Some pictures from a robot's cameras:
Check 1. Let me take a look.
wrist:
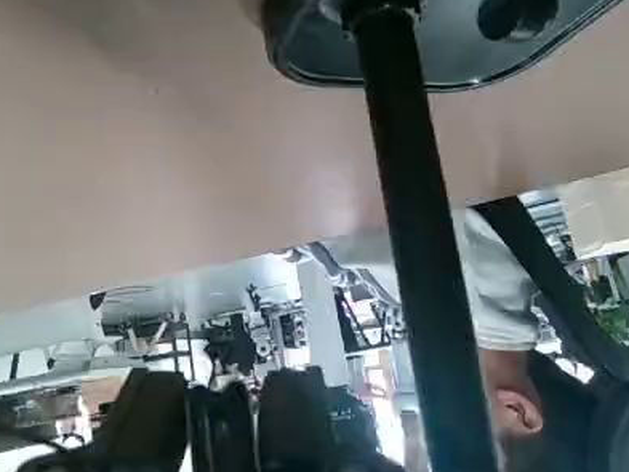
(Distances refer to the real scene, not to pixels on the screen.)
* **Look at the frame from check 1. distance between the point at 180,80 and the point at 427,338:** 15.7 cm
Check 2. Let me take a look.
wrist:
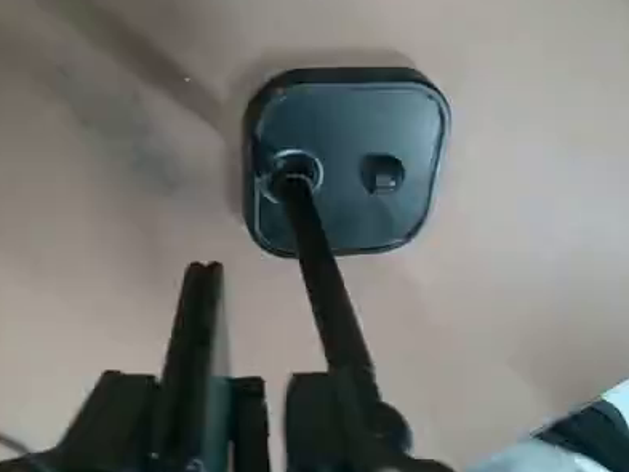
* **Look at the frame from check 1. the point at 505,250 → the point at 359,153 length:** 41.1 cm
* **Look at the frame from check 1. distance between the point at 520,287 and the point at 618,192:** 146.3 cm
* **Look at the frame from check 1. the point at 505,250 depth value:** 74.9 cm
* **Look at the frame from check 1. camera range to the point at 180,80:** 26.2 cm
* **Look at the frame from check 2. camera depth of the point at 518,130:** 40.8 cm
